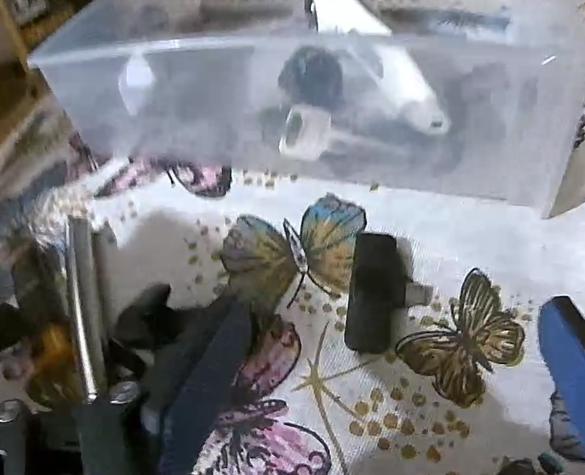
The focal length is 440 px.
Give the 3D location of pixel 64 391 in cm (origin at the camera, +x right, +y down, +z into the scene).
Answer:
(-9.9, 6.5, 16.1)

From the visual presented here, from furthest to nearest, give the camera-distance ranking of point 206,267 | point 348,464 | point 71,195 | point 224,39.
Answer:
point 71,195
point 206,267
point 224,39
point 348,464

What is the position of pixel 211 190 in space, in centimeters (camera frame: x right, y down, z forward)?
(-3.8, -2.1, 20.4)

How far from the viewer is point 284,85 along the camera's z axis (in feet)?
0.500

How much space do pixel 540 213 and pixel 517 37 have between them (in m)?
0.135

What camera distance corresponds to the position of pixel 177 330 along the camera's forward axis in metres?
0.157

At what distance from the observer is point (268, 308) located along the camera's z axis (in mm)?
163

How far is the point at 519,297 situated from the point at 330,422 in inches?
3.03

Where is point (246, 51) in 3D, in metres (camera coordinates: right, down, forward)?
(-0.018, -0.063, 0.144)

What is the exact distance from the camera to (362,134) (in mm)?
160

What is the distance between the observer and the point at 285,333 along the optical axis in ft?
0.508

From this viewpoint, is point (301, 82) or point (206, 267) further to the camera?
point (206, 267)

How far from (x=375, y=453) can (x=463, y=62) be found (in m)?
0.122

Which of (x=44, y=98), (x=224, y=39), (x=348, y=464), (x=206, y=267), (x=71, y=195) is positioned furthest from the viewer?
(x=44, y=98)

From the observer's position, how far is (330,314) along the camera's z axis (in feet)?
0.509

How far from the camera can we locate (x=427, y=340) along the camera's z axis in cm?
13.9

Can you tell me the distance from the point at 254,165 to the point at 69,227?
98mm

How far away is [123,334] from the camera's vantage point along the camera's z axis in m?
0.163

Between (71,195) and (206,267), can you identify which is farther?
(71,195)

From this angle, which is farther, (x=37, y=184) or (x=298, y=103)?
(x=37, y=184)

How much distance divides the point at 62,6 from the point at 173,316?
0.961ft

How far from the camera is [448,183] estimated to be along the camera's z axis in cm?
16.4
